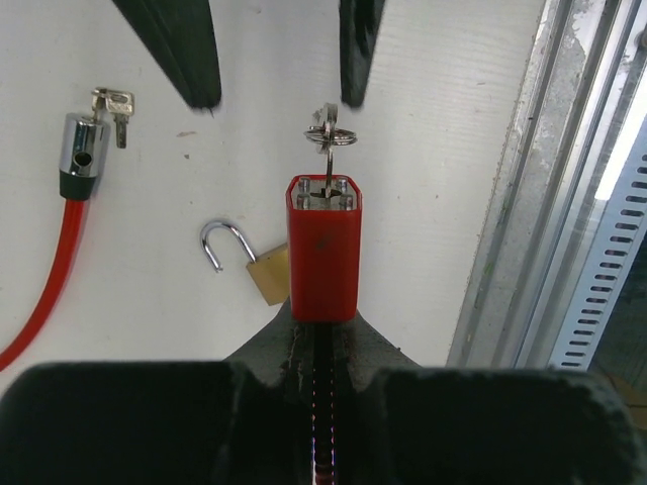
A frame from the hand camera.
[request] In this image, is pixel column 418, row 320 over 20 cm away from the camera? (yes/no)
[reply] Yes
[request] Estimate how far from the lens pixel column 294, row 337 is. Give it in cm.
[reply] Roughly 9.2 cm
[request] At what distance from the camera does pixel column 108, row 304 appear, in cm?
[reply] Roughly 34.3 cm
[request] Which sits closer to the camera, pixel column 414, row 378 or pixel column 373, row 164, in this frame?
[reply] Pixel column 414, row 378
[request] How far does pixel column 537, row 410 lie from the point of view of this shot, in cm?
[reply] Roughly 3.2 cm
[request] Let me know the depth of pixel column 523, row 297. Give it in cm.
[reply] Roughly 33.3 cm
